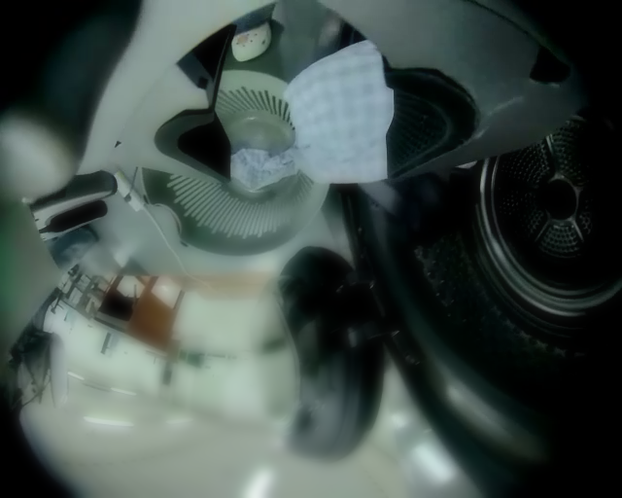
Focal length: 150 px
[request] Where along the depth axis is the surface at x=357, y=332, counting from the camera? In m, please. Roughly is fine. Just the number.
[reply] 0.15
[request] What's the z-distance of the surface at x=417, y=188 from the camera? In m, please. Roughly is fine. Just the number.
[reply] 0.18
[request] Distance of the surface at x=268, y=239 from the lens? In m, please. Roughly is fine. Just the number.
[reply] 0.33
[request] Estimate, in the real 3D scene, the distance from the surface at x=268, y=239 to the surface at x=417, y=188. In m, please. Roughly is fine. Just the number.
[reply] 0.30
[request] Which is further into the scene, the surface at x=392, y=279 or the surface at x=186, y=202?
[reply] surface at x=186, y=202
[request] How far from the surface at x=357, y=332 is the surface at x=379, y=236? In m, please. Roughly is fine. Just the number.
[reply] 0.12
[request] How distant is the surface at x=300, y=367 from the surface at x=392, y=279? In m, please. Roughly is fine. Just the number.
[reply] 0.15
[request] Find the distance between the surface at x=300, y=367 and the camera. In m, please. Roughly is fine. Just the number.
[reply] 0.15
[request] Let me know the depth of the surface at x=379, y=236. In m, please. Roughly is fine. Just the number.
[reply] 0.19
